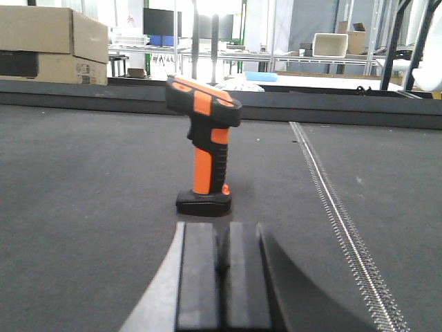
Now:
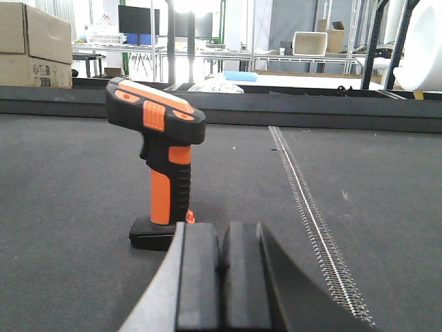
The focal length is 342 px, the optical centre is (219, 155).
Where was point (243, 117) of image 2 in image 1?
[266, 116]
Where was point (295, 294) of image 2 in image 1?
on the gripper
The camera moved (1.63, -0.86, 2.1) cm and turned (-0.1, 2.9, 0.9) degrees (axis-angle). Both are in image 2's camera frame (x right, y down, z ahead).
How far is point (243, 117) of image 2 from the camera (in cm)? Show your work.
In image 1: (266, 116)
Lens distortion: small
With the camera's turn undone = (266, 116) rotated by (0.1, -2.9, -0.9) degrees = (248, 115)
Shift in x = 248 - 243 = 5 px, too small to triangulate
Depth ≈ 94.8 cm
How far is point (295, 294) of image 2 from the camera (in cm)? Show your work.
In image 1: it moves with the camera, so can't triangulate
Depth ≈ 8.0 cm
